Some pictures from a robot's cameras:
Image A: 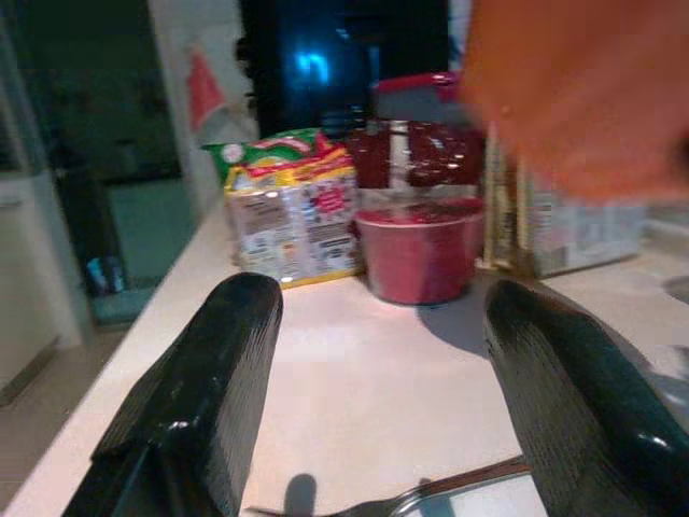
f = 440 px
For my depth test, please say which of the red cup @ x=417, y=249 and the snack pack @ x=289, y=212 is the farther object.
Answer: The snack pack
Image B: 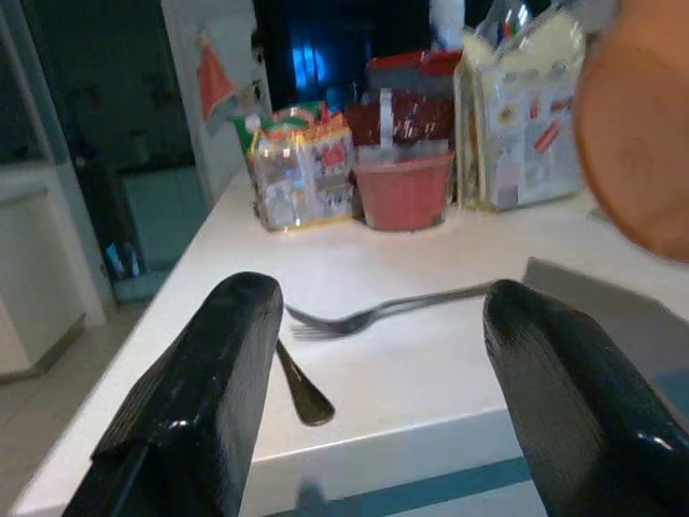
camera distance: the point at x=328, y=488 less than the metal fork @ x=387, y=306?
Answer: Yes
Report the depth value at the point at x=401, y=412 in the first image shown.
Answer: ~0.264 m
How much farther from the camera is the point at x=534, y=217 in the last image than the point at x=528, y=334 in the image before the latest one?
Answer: 0.441 m
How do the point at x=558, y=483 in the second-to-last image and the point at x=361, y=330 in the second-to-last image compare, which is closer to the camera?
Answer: The point at x=558, y=483 in the second-to-last image
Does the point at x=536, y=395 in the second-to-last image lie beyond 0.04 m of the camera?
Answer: Yes
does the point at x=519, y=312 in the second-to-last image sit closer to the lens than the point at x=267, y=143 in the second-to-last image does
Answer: Yes
